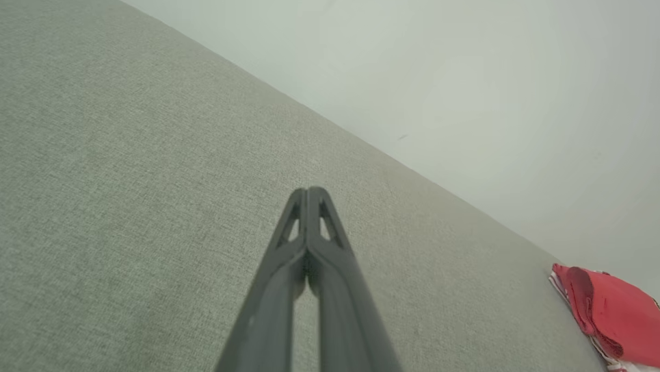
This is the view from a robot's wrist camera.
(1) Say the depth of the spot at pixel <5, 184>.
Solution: About 165 mm from the camera.
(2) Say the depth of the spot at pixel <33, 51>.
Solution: About 245 mm from the camera.
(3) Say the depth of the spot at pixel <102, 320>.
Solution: About 152 mm from the camera.
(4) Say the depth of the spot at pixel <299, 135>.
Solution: About 385 mm from the camera.
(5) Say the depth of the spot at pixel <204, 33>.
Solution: About 591 mm from the camera.
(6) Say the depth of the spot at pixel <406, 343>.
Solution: About 250 mm from the camera.
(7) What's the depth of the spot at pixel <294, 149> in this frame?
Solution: About 349 mm.
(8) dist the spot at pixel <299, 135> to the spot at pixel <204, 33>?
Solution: Approximately 358 mm.
